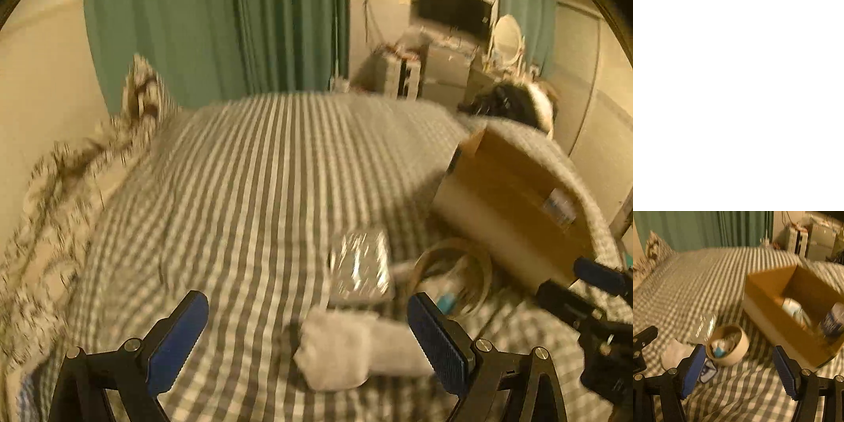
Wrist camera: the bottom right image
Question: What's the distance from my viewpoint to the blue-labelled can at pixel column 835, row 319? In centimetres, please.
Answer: 20.8 centimetres

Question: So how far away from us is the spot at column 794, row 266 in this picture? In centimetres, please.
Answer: 30.4 centimetres

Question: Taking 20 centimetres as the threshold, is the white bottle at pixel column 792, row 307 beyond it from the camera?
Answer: Yes

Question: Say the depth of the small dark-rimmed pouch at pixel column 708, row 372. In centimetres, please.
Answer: 22.6 centimetres

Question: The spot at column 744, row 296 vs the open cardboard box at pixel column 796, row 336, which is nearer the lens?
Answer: The open cardboard box at pixel column 796, row 336

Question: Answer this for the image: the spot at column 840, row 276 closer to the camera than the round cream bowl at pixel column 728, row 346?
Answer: No

